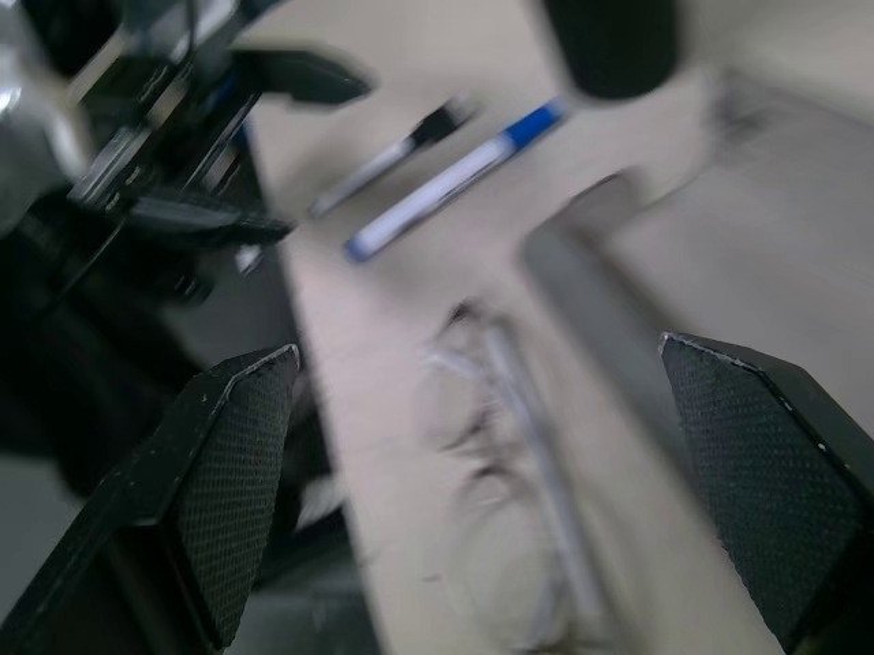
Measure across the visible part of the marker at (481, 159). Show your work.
Actual span ≈ 13.6 cm
Opposite edges: (347, 256), (558, 105)
Apparent span = √((558 - 347)² + (256 - 105)²) = 259 px
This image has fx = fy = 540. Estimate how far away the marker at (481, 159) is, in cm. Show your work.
Depth = focal length × actual span / apparent span = 540 × 13.6 / 259 = 28.4 cm
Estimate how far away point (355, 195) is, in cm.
32.9
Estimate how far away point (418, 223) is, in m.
0.285
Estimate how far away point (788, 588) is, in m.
0.067
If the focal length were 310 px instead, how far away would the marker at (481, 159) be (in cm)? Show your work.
Depth = focal length × actual span / apparent span = 310 × 13.6 / 259 = 16.3 cm
